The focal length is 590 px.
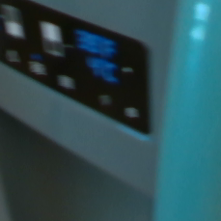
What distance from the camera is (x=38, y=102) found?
0.670 ft

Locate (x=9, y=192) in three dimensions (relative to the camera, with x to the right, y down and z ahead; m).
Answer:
(-0.046, 0.038, 0.267)

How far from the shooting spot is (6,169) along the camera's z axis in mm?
259

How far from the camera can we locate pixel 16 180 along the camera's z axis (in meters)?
0.264

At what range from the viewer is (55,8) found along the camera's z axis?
171mm

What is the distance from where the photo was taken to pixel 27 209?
10.91 inches

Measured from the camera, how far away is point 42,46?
0.185 m

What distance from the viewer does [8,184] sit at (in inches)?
10.40

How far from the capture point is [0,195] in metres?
0.269
